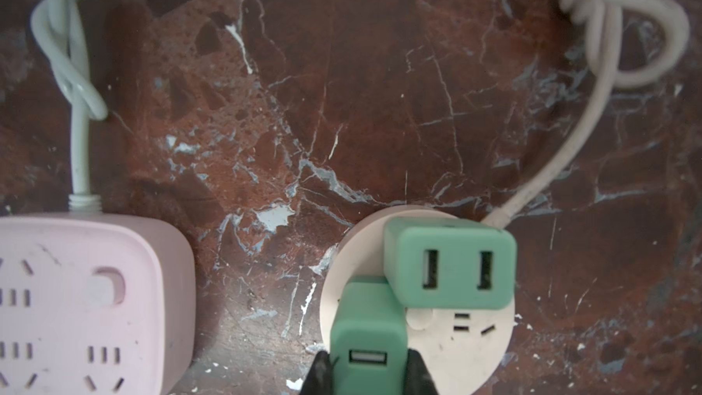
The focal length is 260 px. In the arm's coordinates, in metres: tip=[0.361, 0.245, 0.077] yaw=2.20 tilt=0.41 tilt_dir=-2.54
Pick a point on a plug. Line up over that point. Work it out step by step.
Plug: at (369, 331)
Going straight down, the gripper lands at: (360, 363)
Error right in the image ≈ 0.003 m
Error up in the image ≈ 0.015 m
Image right, in the arm's axes = (cos(yaw), sin(yaw)) = (cos(2.20), sin(2.20)) = (-0.589, 0.808)
Image up, in the arm's axes = (-sin(yaw), cos(yaw)) = (-0.808, -0.589)
Move = error right × image right + error up × image up = 0.003 × (-0.589, 0.808) + 0.015 × (-0.808, -0.589) = (-0.014, -0.006) m
Target = tip + move = (0.361, 0.245) + (-0.014, -0.006) = (0.347, 0.239) m
Length of the move = √((-0.014)² + (-0.006)²) = 0.015 m
Already lined up (within 0.02 m)? 0.015 < 0.02, so yes
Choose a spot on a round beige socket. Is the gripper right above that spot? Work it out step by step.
Round beige socket: at (460, 339)
Going straight down, the gripper lands at: (360, 363)
Error right in the image ≈ 0.052 m
Error up in the image ≈ -0.014 m (measured parallel to the ground, though from here the point appears above the landing spot)
Image right, in the arm's axes = (cos(yaw), sin(yaw)) = (cos(2.20), sin(2.20)) = (-0.589, 0.808)
Image up, in the arm's axes = (-sin(yaw), cos(yaw)) = (-0.808, -0.589)
Move = error right × image right + error up × image up = 0.052 × (-0.589, 0.808) + (-0.014) × (-0.808, -0.589) = (-0.019, 0.050) m
Target = tip + move = (0.361, 0.245) + (-0.019, 0.050) = (0.342, 0.295) m
Length of the move = √((-0.019)² + 0.050²) = 0.053 m
Lined up (within 0.02 m)? 0.053 ≥ 0.02, so no
